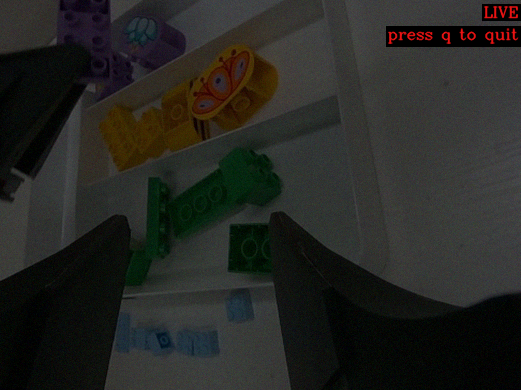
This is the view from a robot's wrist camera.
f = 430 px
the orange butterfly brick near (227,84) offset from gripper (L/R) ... right 0.6 inches
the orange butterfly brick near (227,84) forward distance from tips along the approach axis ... 6.1 inches
